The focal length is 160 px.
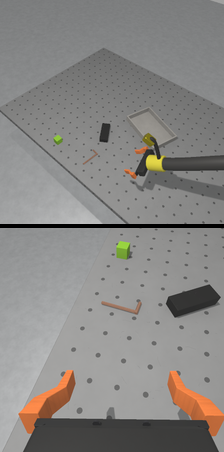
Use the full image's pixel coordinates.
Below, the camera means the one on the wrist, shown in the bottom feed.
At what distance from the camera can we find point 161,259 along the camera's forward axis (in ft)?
1.413

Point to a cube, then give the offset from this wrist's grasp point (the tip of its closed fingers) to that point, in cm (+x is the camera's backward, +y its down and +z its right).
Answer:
(123,250), offset (-25.4, -27.4, 2.1)

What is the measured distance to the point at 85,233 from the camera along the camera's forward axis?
1984 millimetres

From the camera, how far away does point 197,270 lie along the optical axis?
40.4cm

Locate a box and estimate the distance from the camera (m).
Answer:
(192, 300), 0.327 m

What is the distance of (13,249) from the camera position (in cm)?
189.2

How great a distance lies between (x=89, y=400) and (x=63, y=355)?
101mm

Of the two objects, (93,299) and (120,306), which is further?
(93,299)

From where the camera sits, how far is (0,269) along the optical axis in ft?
5.713

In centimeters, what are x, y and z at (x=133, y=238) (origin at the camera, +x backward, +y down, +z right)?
(-48.1, -30.6, 6.7)

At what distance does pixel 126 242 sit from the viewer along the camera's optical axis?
1.395 feet

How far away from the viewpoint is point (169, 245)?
0.459m

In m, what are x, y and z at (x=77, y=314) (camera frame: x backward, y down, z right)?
(-0.358, -0.057, -0.076)

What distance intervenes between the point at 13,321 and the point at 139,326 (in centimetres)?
139.7

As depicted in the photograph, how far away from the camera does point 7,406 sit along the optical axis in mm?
1076

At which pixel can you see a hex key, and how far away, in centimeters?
(123,308), 35.1 centimeters

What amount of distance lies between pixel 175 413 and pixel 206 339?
0.159 m
